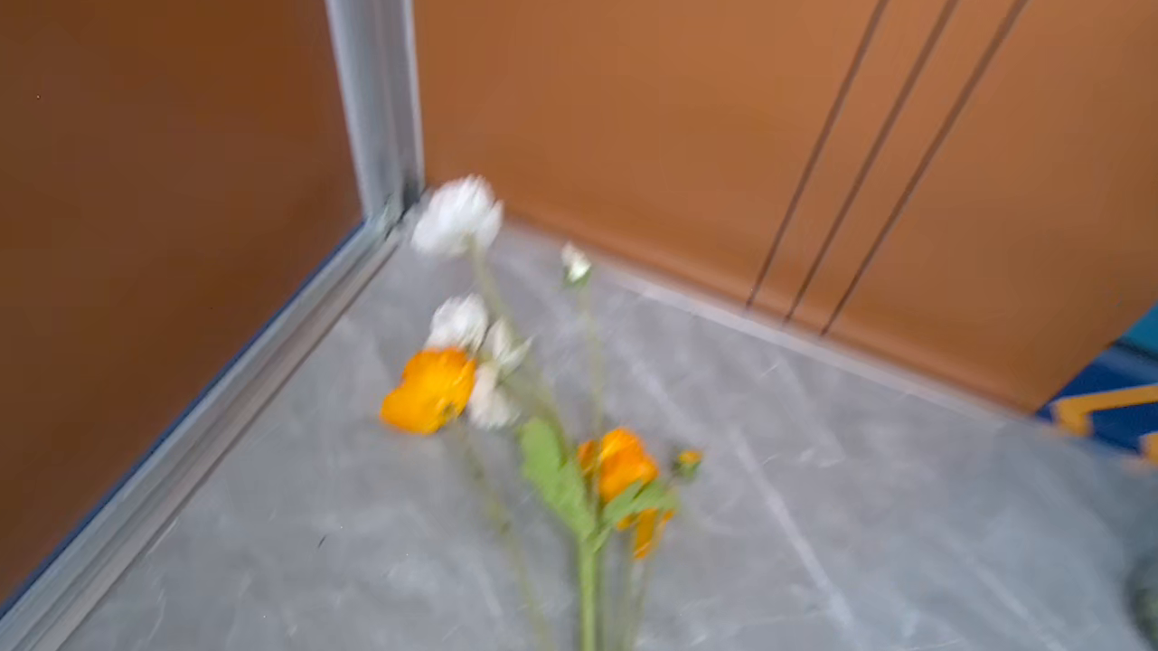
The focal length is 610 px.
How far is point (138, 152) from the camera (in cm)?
32.0
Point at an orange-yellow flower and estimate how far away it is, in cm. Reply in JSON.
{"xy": [433, 394], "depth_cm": 37.8}
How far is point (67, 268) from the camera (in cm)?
30.3
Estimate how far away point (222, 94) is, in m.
0.360
